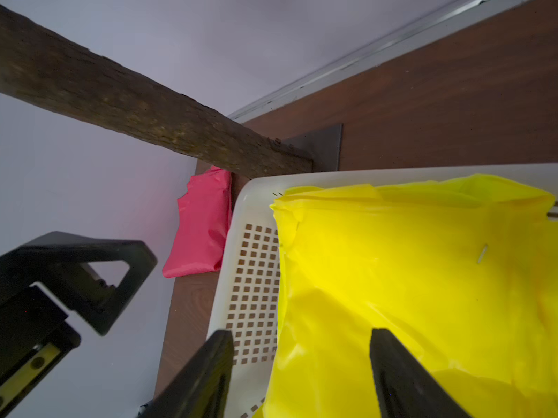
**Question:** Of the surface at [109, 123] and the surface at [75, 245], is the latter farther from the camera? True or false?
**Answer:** False.

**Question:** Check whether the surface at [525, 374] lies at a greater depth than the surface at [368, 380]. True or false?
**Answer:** False.

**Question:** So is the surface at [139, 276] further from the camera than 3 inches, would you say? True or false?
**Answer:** True.

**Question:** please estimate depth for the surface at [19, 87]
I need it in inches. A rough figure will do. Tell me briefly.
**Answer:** It's about 7 inches away.

